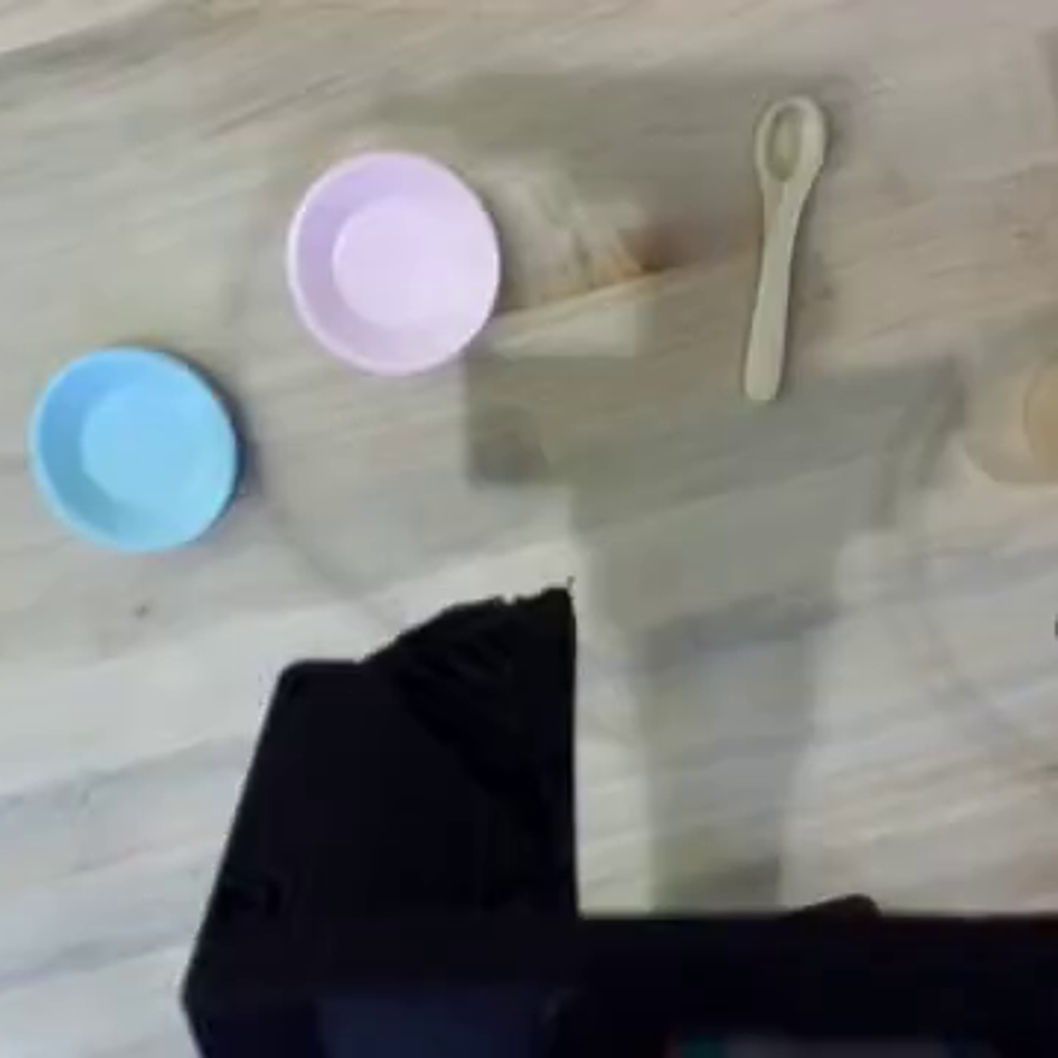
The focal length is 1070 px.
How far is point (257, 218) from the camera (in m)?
0.404
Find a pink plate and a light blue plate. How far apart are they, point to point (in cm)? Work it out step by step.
Pink plate: at (395, 260), depth ≈ 40.3 cm
Light blue plate: at (133, 430), depth ≈ 41.8 cm
Gap across the image ≈ 12.2 cm
Depth gap = 41.8 − 40.3 = 1.5 cm
Distance = √(gap across the image² + depth gap²) = √(12.2² + 1.5²) = 12.3 cm
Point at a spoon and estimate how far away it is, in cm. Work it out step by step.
Location: (794, 130)
Edges: (778, 396), (793, 97)
Size in pixels = √((793 − 778)² + (396 − 97)²) = 299 px
Physical size ≈ 11.0 cm
Depth = focal length × physical size / size in pixels = 1070 × 11.0 / 299 = 39.4 cm
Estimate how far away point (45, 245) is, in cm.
40.5
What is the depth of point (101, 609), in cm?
44.3
